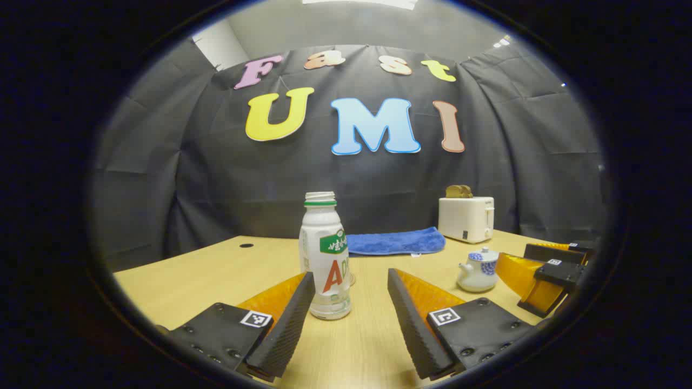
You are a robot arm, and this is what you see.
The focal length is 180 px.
> Estimate the real-world distance between the teapot at column 478, row 270 and the point at column 412, row 283. Use centimeters. Number only.
20.5
